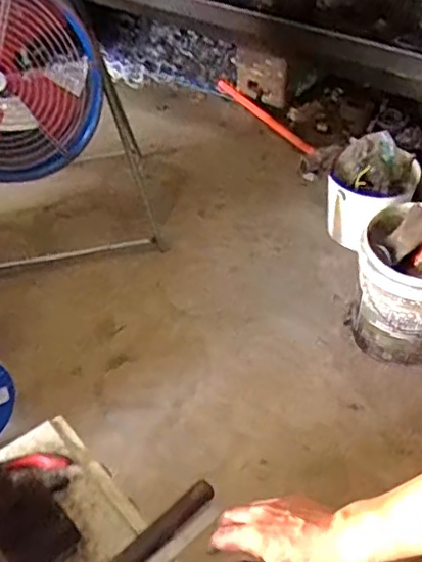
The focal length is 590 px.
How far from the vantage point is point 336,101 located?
7.912 ft

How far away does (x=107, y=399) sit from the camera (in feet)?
5.119

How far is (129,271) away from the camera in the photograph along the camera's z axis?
6.051ft

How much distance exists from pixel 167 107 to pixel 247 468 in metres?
1.840

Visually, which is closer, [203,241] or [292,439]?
[292,439]

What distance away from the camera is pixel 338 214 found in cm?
186.1

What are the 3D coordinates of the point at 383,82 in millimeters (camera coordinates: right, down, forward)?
(597, -673, 2101)

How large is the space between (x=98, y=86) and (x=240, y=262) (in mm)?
644

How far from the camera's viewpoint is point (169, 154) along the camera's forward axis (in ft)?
7.586

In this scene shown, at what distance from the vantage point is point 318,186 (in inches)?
84.78

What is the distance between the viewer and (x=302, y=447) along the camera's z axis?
1.447 m

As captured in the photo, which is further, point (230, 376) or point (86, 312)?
point (86, 312)

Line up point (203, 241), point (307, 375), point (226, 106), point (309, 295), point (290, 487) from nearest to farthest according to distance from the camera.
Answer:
point (290, 487) < point (307, 375) < point (309, 295) < point (203, 241) < point (226, 106)

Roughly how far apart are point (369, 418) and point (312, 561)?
1.054 metres

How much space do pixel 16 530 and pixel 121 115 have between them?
1582 mm

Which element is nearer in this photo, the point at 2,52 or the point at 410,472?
the point at 410,472

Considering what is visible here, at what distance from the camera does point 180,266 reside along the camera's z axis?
187.7 centimetres

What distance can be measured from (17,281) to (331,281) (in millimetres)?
965

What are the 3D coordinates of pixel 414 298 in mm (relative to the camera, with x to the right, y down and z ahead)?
(485, 45, 1385)

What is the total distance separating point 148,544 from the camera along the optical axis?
0.660 metres

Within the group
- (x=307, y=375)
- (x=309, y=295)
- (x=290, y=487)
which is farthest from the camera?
(x=309, y=295)

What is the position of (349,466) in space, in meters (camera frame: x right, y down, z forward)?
(0.350, 0.467, 1.418)

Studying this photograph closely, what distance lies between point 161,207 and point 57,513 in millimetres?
1656
